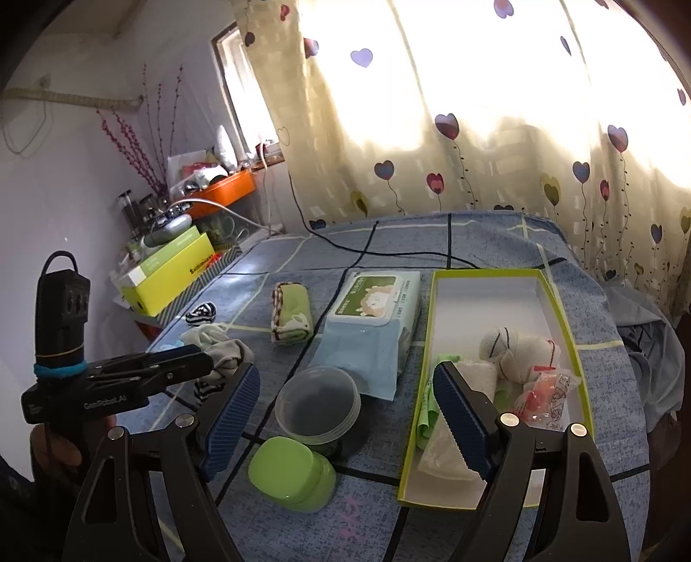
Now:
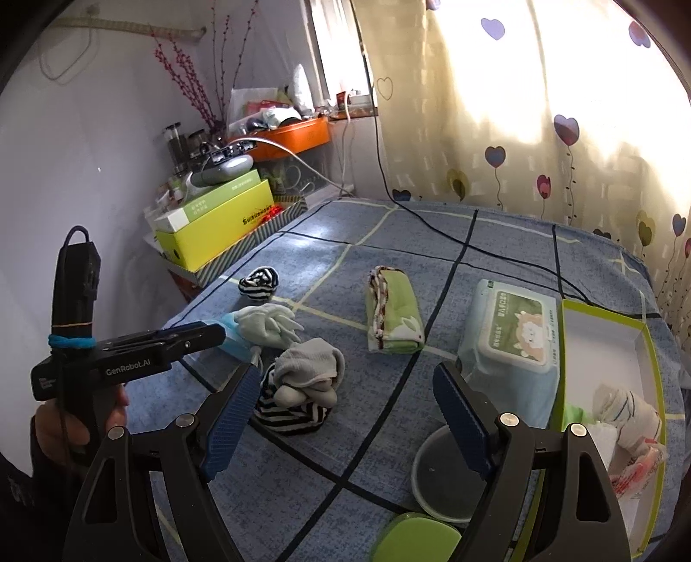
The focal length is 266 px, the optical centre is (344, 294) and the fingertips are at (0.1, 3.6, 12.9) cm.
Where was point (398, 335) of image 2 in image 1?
[288, 327]
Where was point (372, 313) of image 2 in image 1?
[272, 316]
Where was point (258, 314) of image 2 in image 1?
[194, 331]
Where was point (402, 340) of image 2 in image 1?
[292, 330]
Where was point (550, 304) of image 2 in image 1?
[410, 276]
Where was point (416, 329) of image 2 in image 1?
[303, 321]
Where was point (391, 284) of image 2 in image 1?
[287, 293]
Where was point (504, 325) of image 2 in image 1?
[353, 298]
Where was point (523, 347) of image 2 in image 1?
[364, 310]
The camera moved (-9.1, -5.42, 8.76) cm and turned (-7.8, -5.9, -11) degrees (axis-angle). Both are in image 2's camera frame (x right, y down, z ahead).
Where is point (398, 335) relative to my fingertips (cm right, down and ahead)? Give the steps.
In image 1: (288, 327)
Lens distortion: small
Without the rotation = (288, 327) rotated by (7.8, 5.9, 11) degrees = (314, 282)
Disparity in x = 314 - 398 = -84 px
Pixels from centre = 314 - 344 = -30 px
Depth = (focal length · move right - pixels from centre · move ahead) / disparity = (266 · (-9.1) - (-30) · 8.76) / (-84) = (-2420.6 - (-262.8)) / (-84) = -2157.8 / (-84) = 25.7 cm
Right of the camera ≈ 5.3 cm
Down from the camera ≈ 4.1 cm
Offset = (right, down, depth) - fingertips = (5.3, 4.1, 25.7) - (0.1, 3.6, 12.9) = (5.2, 0.5, 12.8) cm
Would closing now pinch that exact spot? no
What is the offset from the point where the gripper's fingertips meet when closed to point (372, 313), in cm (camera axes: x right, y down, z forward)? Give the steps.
In image 1: (272, 316)
Lens distortion: small
Without the rotation = (272, 316) rotated by (7.8, 5.9, 11) degrees = (301, 269)
Disparity in x = 301 - 372 = -71 px
Pixels from centre = 301 - 344 = -43 px
Depth = (focal length · move right - pixels from centre · move ahead) / disparity = (266 · (-9.1) - (-43) · 8.76) / (-71) = (-2420.6 - (-376.68)) / (-71) = -2043.92 / (-71) = 28.8 cm
Right of the camera = (x - centre x) · depth / focal length = (372 - 344) · 28.8 / 266 = 3.0 cm
Down from the camera = (y - centre y) · depth / focal length = (313 - 294) · 28.8 / 266 = 2.1 cm
Offset = (right, down, depth) - fingertips = (3.0, 2.1, 28.8) - (0.1, 3.6, 12.9) = (2.9, -1.5, 15.9) cm
Would closing now pinch that exact spot? no
